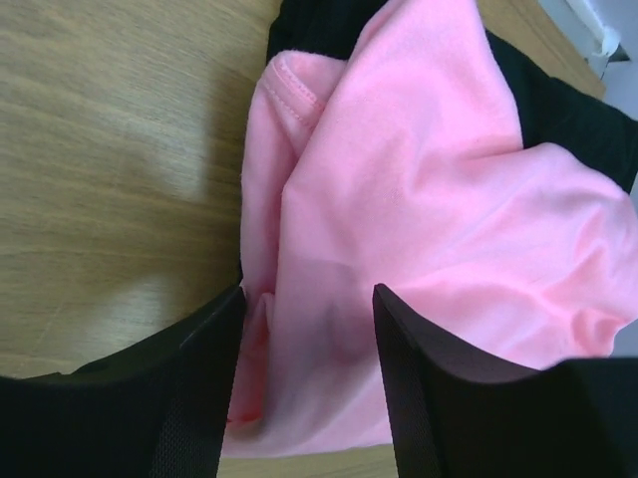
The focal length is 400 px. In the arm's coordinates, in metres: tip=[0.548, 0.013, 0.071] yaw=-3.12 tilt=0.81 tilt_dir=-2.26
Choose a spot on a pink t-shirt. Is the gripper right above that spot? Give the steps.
Pink t-shirt: pixel (391, 174)
Going straight down, the gripper lands at: (307, 292)
Error right in the picture ≈ 0.032 m
Error up in the picture ≈ 0.043 m
Picture right, in the arm's axes = (cos(yaw), sin(yaw)) = (cos(-3.12), sin(-3.12)) = (-1.000, -0.022)
Picture up, in the arm's axes = (-sin(yaw), cos(yaw)) = (0.022, -1.000)
Move = error right × picture right + error up × picture up = 0.032 × (-1.000, -0.022) + 0.043 × (0.022, -1.000) = (-0.031, -0.044) m
Goal = tip + move = (0.548, 0.013) + (-0.031, -0.044) = (0.517, -0.031) m
Distance to move = √((-0.031)² + (-0.044)²) = 0.054 m
Lined up (within 0.02 m)? 0.054 ≥ 0.02, so no
